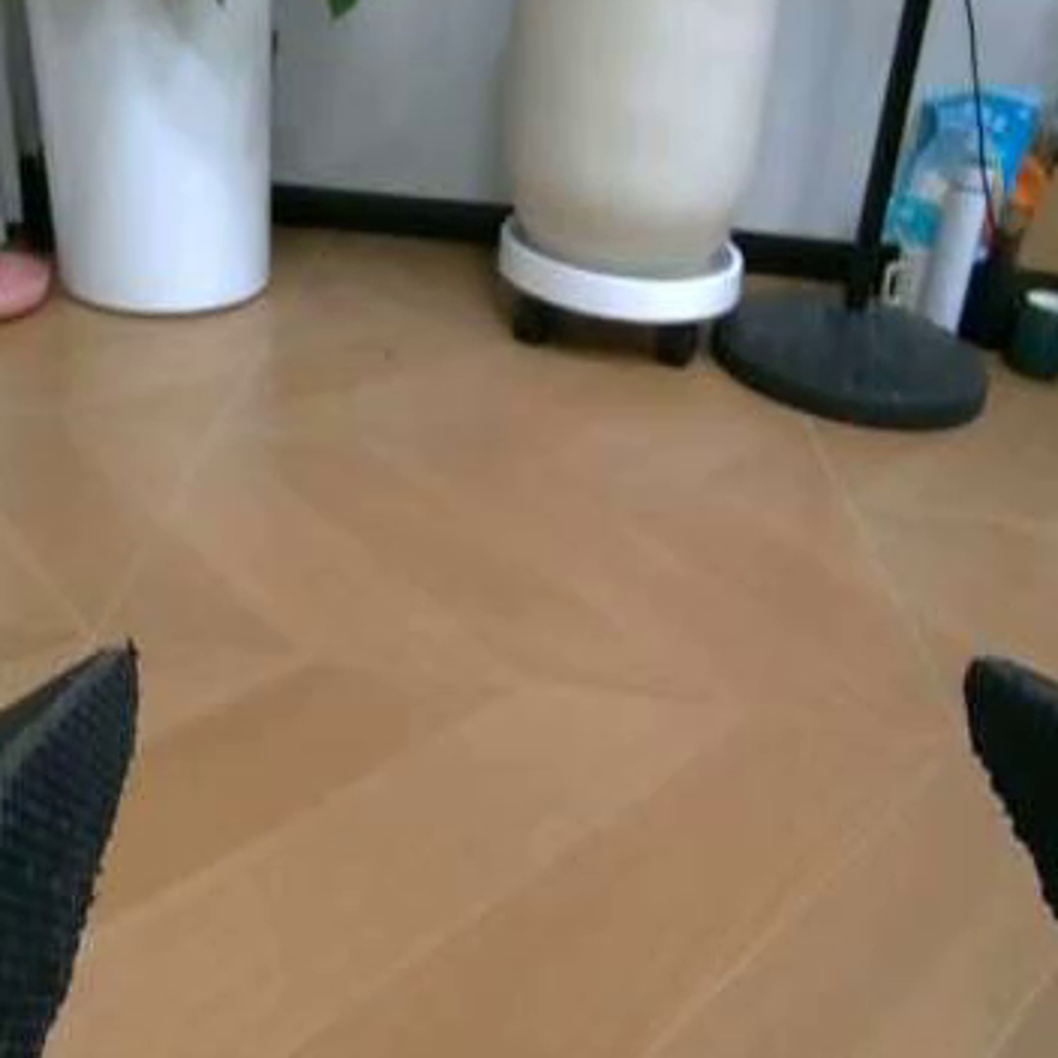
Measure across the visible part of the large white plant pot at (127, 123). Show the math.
Actual size ≈ 33.6 cm
Edge pixels: (43, 123), (269, 123)
Size in pixels = 269 − 43 = 226 px
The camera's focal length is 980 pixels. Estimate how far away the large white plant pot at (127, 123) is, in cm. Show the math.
Distance from the camera = focal length × actual size ÷ size in pixels = 980 × 33.6 ÷ 226 = 145.7 cm
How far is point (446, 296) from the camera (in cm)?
167.9
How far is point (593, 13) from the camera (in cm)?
131.1
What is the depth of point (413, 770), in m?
0.796
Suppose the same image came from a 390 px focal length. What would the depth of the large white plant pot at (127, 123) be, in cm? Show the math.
Distance from the camera = focal length × actual size ÷ size in pixels = 390 × 33.6 ÷ 226 = 58.0 cm
